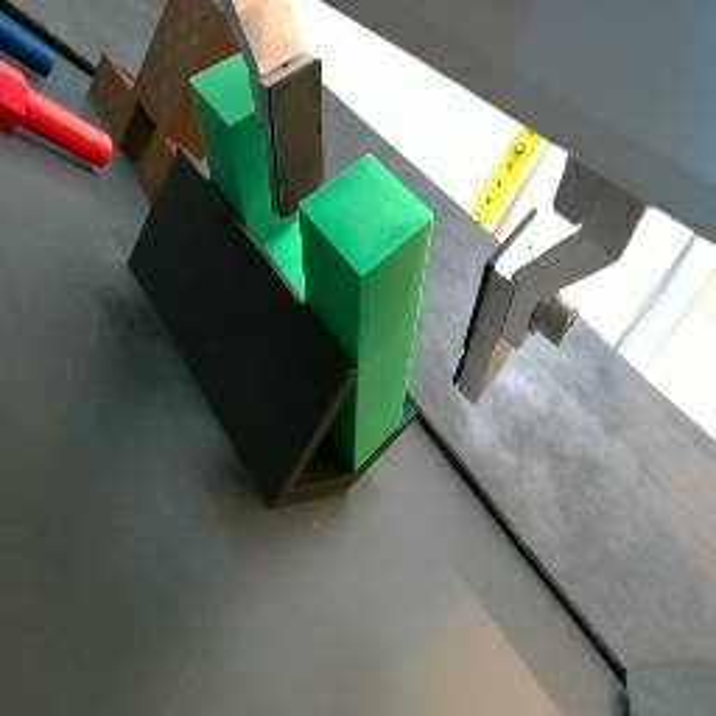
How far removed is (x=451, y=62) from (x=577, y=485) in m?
0.34

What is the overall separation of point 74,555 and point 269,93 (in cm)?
10.7

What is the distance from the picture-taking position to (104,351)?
0.15 meters

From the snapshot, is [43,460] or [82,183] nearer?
[43,460]

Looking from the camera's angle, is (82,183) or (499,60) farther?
(82,183)

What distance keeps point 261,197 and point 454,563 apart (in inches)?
6.66

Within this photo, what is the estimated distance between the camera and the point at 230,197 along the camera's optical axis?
17.9 cm

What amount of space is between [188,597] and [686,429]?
17.01 inches

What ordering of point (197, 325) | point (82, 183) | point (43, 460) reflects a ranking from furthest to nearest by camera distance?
1. point (82, 183)
2. point (197, 325)
3. point (43, 460)

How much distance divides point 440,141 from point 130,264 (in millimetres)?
487

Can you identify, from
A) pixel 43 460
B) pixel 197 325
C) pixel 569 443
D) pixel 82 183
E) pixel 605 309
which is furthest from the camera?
pixel 605 309

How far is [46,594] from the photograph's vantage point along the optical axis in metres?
0.09

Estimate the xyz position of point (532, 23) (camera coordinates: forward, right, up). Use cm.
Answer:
(6.2, 2.6, 3.6)

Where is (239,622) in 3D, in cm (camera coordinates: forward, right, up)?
(11.4, -2.9, -5.2)

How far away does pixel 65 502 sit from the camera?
10.3 cm

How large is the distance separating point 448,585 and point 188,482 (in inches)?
5.28

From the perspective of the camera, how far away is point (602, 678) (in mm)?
270

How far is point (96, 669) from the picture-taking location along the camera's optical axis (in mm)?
84

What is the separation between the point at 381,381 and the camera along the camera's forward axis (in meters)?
0.17

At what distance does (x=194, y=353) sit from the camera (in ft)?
0.59

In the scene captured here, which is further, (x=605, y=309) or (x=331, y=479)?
(x=605, y=309)

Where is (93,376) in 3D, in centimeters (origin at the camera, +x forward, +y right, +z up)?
(13.9, -8.2, -0.4)

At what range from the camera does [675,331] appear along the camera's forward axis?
2.160ft
